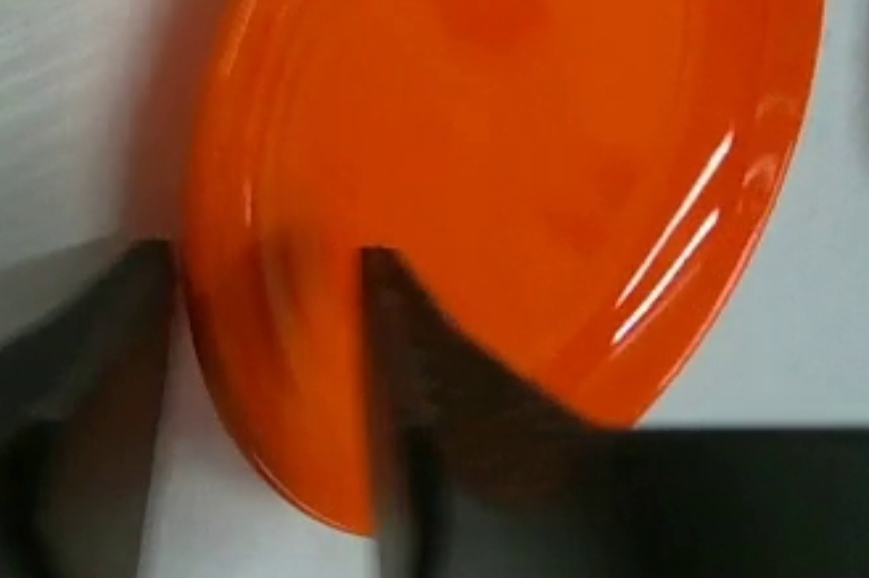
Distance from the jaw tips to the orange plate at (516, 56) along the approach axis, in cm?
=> About 4.5 cm.
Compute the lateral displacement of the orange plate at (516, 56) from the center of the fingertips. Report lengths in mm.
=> Probably 42 mm right.
